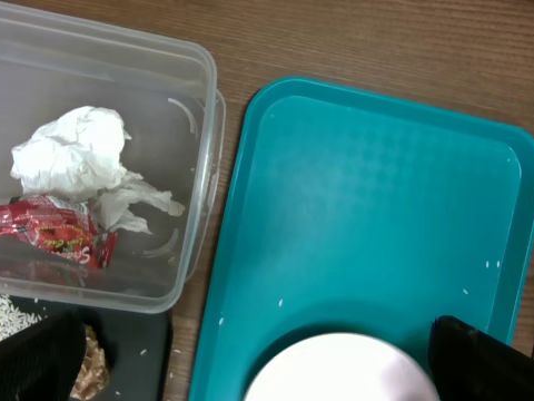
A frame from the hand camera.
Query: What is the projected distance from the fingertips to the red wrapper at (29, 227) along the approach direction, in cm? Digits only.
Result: 17.9
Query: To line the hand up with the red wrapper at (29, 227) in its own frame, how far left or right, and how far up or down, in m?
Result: 0.184 to the left; 0.074 down
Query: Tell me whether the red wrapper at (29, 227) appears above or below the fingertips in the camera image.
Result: above
